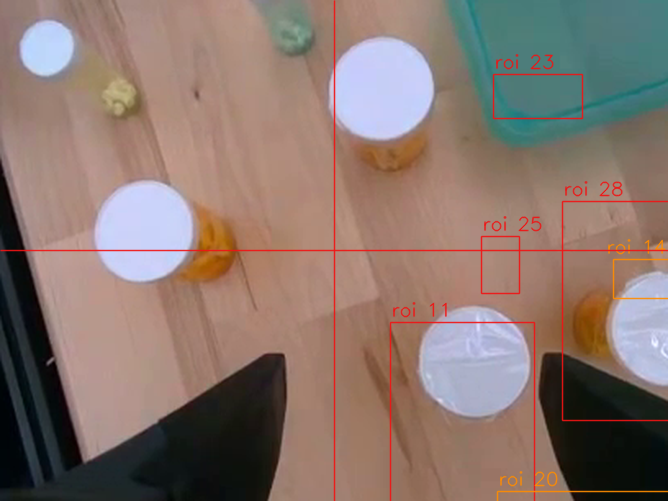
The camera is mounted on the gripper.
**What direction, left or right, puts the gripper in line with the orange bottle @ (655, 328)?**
right

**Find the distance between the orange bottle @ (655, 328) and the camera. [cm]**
about 20.4 centimetres

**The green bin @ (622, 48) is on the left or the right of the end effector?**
right

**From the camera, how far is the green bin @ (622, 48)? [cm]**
about 27.8 centimetres

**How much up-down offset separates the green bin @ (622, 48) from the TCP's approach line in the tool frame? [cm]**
7.6 centimetres up

